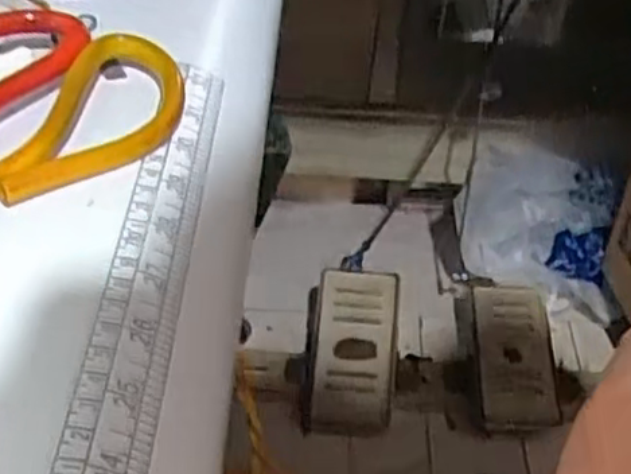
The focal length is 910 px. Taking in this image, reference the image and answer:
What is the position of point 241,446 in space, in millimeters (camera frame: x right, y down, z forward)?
(-86, 245, 1078)

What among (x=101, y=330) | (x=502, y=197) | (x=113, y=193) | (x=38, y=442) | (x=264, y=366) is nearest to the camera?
(x=38, y=442)

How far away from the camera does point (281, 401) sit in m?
1.22

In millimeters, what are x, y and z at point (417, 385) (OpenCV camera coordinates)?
(142, 205, 1252)

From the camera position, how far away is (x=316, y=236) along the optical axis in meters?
1.48

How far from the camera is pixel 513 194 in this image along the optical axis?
1334 millimetres

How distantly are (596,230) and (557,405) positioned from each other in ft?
0.96

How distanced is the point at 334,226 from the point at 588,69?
0.49m

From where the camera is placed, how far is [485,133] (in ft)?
4.37

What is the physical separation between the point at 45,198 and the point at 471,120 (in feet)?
3.73

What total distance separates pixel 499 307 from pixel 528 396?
0.13 m

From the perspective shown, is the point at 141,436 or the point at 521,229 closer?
the point at 141,436

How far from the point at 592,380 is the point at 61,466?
1.16 m

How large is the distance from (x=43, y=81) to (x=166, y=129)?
60 millimetres

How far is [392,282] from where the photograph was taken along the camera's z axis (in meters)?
1.27

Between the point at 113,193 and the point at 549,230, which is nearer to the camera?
the point at 113,193

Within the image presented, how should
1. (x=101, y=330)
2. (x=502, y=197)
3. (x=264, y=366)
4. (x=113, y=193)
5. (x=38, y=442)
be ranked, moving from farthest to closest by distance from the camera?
(x=502, y=197), (x=264, y=366), (x=113, y=193), (x=101, y=330), (x=38, y=442)

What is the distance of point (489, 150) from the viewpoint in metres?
1.34

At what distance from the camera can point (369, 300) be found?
125.7 cm

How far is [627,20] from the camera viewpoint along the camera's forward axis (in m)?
1.42

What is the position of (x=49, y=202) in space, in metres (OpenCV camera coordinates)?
(-0.093, -0.012, 0.326)

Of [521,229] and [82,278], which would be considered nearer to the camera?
[82,278]

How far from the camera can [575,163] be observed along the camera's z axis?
1.33 metres
